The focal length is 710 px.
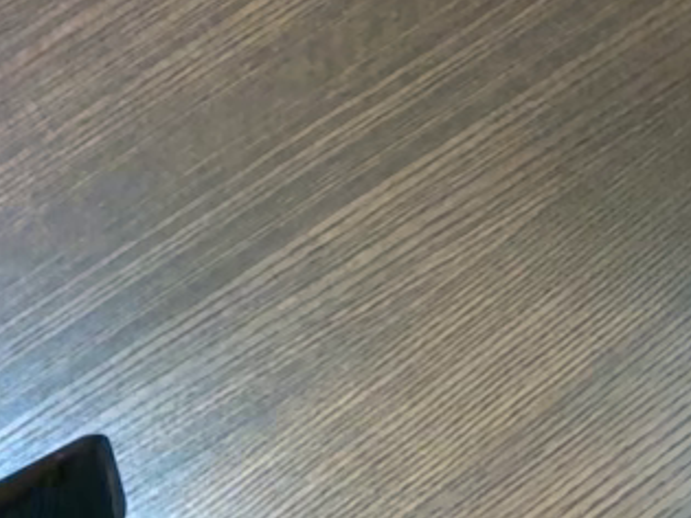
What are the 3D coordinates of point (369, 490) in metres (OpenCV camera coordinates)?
(0.009, 0.071, 0.228)

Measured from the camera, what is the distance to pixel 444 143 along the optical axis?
0.755ft

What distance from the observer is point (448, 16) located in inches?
9.15

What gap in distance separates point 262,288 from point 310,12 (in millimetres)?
93

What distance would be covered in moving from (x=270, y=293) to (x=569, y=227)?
98 millimetres

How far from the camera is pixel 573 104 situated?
22.5 centimetres

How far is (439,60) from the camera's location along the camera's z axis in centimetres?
23.2

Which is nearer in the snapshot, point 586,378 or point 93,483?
point 93,483

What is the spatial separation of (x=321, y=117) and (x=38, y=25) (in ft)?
0.322

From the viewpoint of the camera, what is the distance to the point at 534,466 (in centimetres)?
22.1

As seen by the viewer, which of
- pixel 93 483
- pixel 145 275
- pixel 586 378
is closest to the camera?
pixel 93 483

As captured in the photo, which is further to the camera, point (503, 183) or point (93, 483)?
point (503, 183)

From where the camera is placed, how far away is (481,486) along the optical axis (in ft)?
0.730

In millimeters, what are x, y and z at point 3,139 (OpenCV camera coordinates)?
(-108, -39, 250)

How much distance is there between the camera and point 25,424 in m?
0.244

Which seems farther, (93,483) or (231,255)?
(231,255)

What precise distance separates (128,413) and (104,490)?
0.147 meters

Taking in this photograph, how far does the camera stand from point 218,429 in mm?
236

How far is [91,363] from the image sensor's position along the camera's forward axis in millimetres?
242

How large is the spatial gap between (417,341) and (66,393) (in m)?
0.110

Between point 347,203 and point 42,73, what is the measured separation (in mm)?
108

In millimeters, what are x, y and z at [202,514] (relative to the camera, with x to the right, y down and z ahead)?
(-42, 78, 235)

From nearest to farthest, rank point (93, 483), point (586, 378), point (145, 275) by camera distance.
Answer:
point (93, 483), point (586, 378), point (145, 275)
